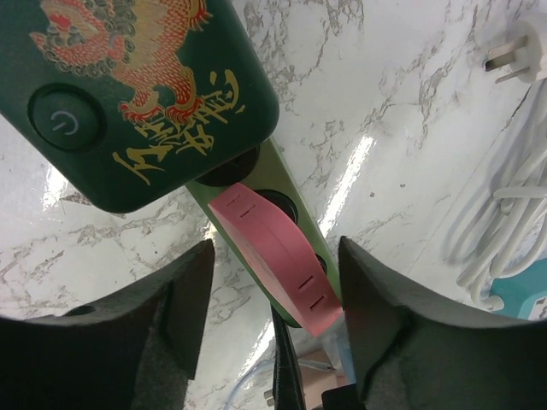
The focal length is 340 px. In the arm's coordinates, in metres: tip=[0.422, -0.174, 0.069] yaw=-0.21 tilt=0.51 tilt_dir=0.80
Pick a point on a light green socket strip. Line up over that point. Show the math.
Light green socket strip: at (270, 174)
Where the gripper would land: (274, 248)
Offset right in the picture ≈ 0.003 m
Offset up in the picture ≈ 0.027 m
Picture right, in the arm's axes = (cos(yaw), sin(yaw)) = (cos(-0.21), sin(-0.21)) = (0.978, -0.208)
Picture up, in the arm's axes = (-sin(yaw), cos(yaw)) = (0.208, 0.978)
Move = offset right * picture right + offset up * picture up = 0.003 * (0.978, -0.208) + 0.027 * (0.208, 0.978) = (0.009, 0.026) m
Target = tip + move = (0.422, -0.174) + (0.009, 0.026) = (0.431, -0.148) m
Distance to move = sqrt(0.009^2 + 0.026^2) = 0.028 m
Already lined up (within 0.02 m)? 0.028 >= 0.02, so no
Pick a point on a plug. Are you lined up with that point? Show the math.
Plug: at (523, 51)
Where the gripper would land: (274, 248)
Offset right in the picture ≈ 0.151 m
Offset up in the picture ≈ 0.078 m
Picture right, in the arm's axes = (cos(yaw), sin(yaw)) = (cos(-0.21), sin(-0.21)) = (0.978, -0.208)
Picture up, in the arm's axes = (-sin(yaw), cos(yaw)) = (0.208, 0.978)
Move = offset right * picture right + offset up * picture up = 0.151 * (0.978, -0.208) + 0.078 * (0.208, 0.978) = (0.164, 0.045) m
Target = tip + move = (0.422, -0.174) + (0.164, 0.045) = (0.586, -0.129) m
Distance to move = sqrt(0.164^2 + 0.045^2) = 0.170 m
Lined up (within 0.02 m)? 0.170 >= 0.02, so no
